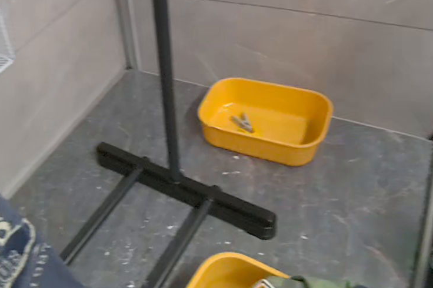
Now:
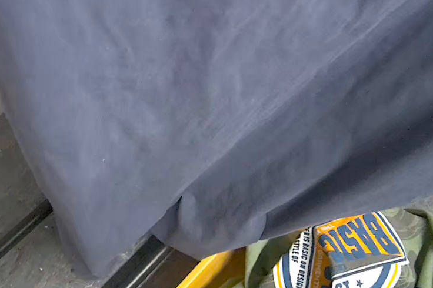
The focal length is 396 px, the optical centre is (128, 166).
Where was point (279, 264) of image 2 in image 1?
out of view
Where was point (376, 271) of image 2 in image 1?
out of view
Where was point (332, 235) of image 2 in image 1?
out of view
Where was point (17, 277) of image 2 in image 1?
out of view
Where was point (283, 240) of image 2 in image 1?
out of view
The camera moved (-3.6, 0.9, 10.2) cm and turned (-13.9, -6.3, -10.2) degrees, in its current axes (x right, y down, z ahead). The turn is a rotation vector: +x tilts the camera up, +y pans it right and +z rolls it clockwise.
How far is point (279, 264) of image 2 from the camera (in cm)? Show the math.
Same point in image 1: out of view, so can't triangulate
Depth by eye ≈ 39.1 cm
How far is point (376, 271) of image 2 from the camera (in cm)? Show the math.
Same point in image 1: out of view, so can't triangulate
Depth by eye ≈ 35.6 cm
